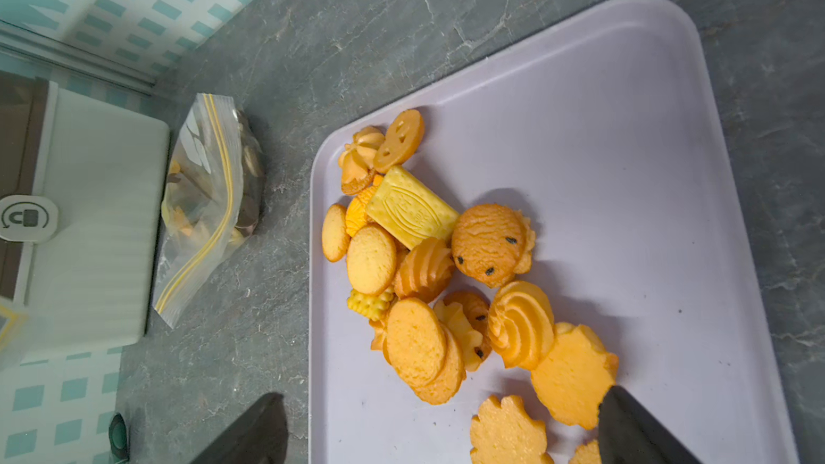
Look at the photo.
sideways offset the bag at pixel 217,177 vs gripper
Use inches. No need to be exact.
Left: 7 inches.
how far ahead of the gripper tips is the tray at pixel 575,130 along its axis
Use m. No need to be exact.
0.13 metres.
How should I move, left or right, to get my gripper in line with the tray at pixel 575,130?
Right.
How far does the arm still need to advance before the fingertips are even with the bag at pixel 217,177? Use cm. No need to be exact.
22 centimetres.
